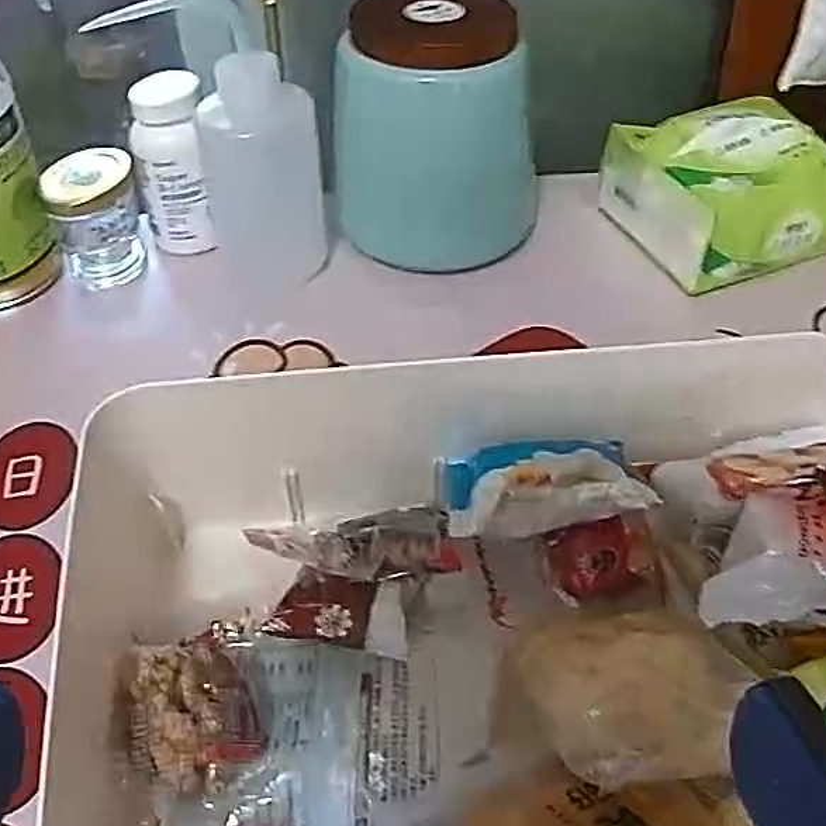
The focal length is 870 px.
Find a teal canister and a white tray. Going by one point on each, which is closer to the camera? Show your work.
Teal canister: at (431, 62), depth ≈ 38.5 cm
White tray: at (180, 462), depth ≈ 33.5 cm
Comparison: 33.5 < 38.5
Closer to the camera: white tray
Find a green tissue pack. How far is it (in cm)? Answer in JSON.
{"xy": [736, 189], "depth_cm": 41.9}
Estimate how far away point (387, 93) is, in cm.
39.8
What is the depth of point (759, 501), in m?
0.278
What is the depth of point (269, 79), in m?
0.395
